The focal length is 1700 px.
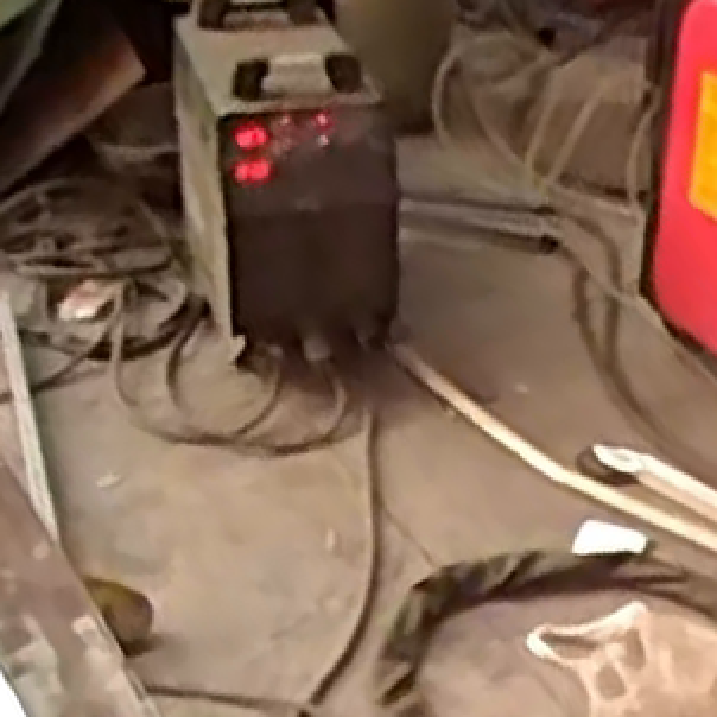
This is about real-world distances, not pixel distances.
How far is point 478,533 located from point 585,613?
0.714 feet

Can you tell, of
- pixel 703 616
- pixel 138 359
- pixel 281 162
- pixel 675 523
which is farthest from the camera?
pixel 138 359

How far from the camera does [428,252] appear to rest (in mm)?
2809

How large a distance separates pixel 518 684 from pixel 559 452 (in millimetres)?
555

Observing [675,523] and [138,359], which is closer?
[675,523]

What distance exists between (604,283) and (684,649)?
3.657 feet

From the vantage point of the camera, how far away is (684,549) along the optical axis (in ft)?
6.929

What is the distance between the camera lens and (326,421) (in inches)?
97.10

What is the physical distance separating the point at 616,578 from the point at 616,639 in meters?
0.128

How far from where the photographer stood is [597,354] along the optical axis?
2625mm

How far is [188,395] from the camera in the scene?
261.1 cm

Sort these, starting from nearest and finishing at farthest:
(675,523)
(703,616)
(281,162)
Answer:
(703,616) → (675,523) → (281,162)

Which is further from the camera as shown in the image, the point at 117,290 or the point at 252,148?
the point at 117,290

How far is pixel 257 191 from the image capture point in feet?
7.964

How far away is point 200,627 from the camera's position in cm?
201.6

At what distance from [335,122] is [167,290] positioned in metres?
0.546

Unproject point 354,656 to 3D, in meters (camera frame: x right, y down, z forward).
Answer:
(-0.005, 0.340, 1.930)

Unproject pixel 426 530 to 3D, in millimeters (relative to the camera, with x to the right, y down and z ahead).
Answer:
(86, 221, 2171)

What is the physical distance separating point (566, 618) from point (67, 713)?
1.243 metres

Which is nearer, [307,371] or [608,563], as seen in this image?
[608,563]

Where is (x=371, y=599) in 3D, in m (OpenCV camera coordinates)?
(0.015, 0.290, 2.038)

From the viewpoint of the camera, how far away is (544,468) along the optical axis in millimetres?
2313

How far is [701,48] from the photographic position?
2.204 m
